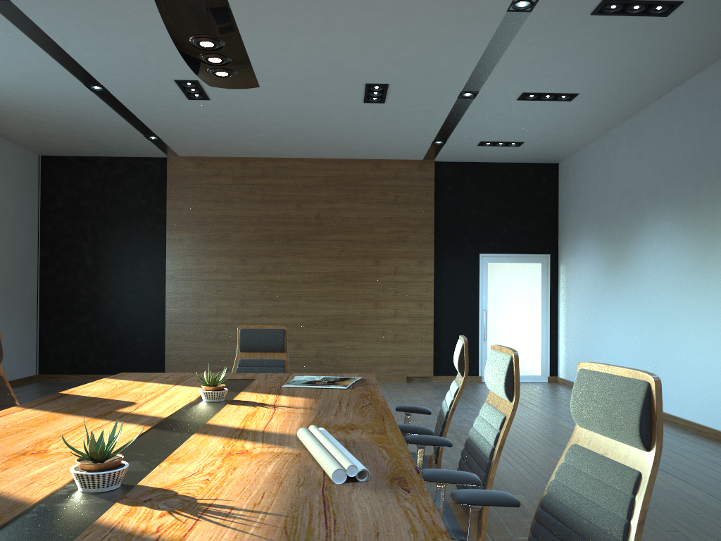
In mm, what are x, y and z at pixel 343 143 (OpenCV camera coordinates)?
(-259, -2345, 9380)

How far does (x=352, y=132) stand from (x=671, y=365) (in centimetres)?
507

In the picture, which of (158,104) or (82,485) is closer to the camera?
(82,485)

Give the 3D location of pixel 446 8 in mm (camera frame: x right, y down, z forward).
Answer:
(703, -2372, 5082)

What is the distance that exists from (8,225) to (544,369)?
28.9 feet

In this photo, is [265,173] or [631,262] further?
[265,173]

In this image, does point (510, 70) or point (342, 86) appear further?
point (342, 86)

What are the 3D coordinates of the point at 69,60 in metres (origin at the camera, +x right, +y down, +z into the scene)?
(-2.92, -2.39, 6.25)

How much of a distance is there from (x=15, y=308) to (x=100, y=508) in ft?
30.6

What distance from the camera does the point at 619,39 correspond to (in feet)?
18.5

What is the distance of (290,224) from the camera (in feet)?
33.9

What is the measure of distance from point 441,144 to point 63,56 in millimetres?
5286

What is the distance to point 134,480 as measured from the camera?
69.1 inches

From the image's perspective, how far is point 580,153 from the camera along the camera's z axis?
9633 millimetres

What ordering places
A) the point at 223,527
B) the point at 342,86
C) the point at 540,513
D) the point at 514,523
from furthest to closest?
the point at 342,86 → the point at 514,523 → the point at 540,513 → the point at 223,527

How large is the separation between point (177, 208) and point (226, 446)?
8.73 m

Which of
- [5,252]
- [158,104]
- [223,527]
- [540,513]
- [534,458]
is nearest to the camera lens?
[223,527]

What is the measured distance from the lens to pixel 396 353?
34.0 feet

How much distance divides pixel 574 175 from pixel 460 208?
6.16 ft

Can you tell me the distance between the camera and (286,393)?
11.4 feet

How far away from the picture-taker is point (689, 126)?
661cm

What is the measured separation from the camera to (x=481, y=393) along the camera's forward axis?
9.17 meters

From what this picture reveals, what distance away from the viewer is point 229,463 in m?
1.93
